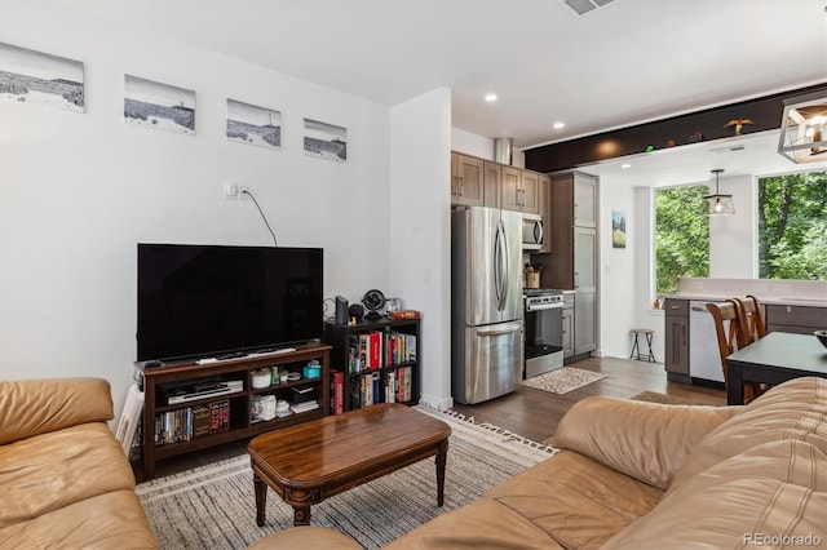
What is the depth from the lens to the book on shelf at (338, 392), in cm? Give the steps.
Opposite edges: (337, 370), (337, 414)
Real size parallel to the image plane ≈ 34.9 cm
Size in the image = 414 - 370 = 44 px
Focal length ≈ 420 px
Depth = focal length * real size / size in the image = 420 * 34.9 / 44 = 333.1 cm
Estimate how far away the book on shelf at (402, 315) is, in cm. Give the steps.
Opposite edges: (388, 314), (420, 314)
Real size parallel to the image plane ≈ 29.2 cm
Size in the image = 420 - 388 = 32 px
Depth = focal length * real size / size in the image = 420 * 29.2 / 32 = 383.2 cm
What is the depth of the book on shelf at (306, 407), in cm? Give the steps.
Opposite edges: (290, 409), (319, 404)
Real size parallel to the image plane ≈ 22.1 cm
Size in the image = sqrt((319 - 290)^2 + (409 - 404)^2) = 29 px
Depth = focal length * real size / size in the image = 420 * 22.1 / 29 = 320.1 cm
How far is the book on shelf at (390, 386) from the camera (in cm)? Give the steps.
Opposite edges: (390, 371), (390, 402)
Real size parallel to the image plane ≈ 27.1 cm
Size in the image = 402 - 371 = 31 px
Depth = focal length * real size / size in the image = 420 * 27.1 / 31 = 367.2 cm
